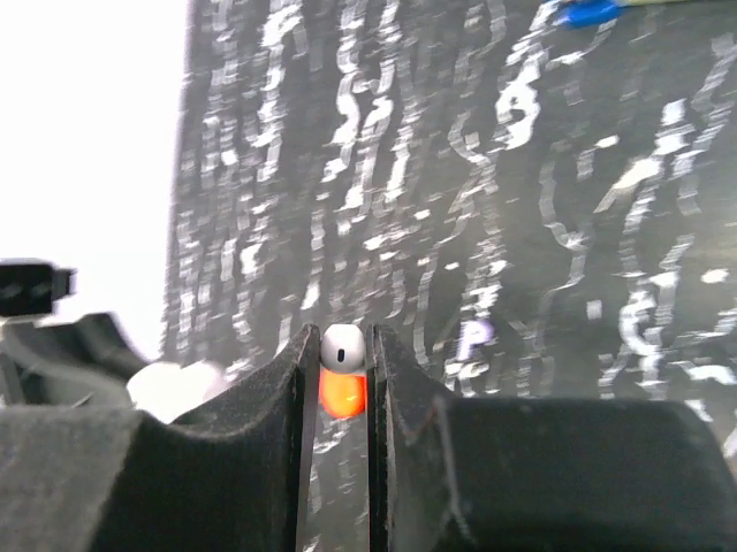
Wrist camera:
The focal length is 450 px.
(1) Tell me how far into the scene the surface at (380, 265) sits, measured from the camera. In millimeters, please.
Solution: 380 millimeters, roughly.
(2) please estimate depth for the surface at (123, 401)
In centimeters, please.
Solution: Roughly 23.8 centimeters.
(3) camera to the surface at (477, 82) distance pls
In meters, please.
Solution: 0.314 meters, roughly.
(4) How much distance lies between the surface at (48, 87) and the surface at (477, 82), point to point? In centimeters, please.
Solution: Somewhere around 58.3 centimeters.
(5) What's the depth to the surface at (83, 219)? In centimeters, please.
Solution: Roughly 65.6 centimeters from the viewpoint.
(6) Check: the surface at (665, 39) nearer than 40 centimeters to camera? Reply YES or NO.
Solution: YES
